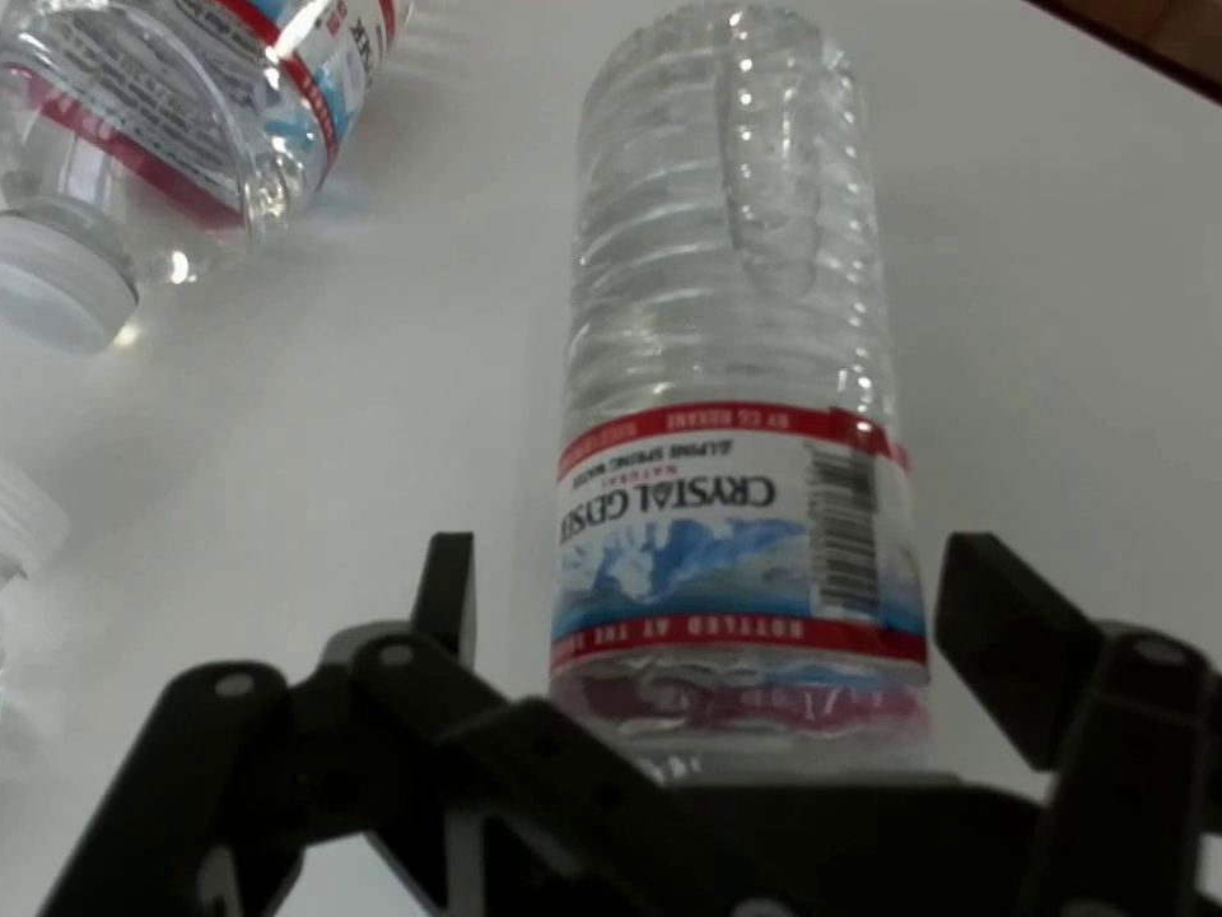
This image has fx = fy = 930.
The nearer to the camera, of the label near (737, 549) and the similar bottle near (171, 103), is the label.
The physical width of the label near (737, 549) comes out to 5.9cm.
